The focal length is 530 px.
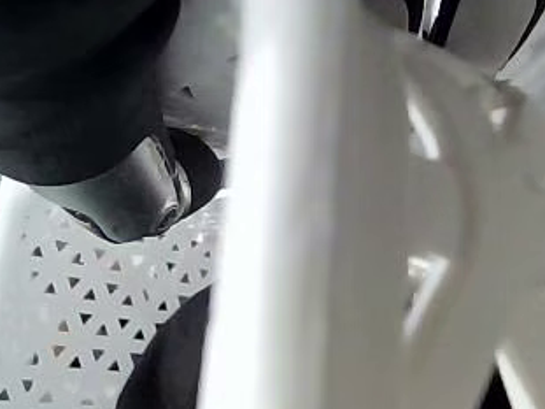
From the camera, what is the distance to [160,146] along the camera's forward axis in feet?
0.278

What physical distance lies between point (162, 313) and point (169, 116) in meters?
0.176

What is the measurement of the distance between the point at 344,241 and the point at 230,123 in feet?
0.180

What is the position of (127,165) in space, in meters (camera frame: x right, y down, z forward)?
(-0.022, -0.006, 0.079)

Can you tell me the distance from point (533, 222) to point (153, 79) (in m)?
0.051

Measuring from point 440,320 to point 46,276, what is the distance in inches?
8.21

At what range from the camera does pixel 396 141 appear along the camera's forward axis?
52mm

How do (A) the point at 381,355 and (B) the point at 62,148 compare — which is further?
(B) the point at 62,148

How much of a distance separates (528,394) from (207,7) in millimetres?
58

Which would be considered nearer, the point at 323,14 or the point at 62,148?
the point at 323,14

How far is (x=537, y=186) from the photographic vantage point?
0.219 ft

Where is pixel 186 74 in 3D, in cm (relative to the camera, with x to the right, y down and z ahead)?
(-1.2, -1.9, 7.5)

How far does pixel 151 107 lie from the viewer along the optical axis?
7.1 cm

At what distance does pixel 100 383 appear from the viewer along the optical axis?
0.240 meters

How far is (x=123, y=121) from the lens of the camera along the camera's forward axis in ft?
0.224

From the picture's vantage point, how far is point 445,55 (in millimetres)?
67

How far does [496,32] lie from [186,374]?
133 mm

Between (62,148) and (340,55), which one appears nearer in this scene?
(340,55)

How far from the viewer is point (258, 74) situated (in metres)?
0.046

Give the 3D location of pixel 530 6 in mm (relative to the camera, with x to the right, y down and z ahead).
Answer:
(54, -41, 105)

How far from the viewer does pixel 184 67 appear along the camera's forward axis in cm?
7.3
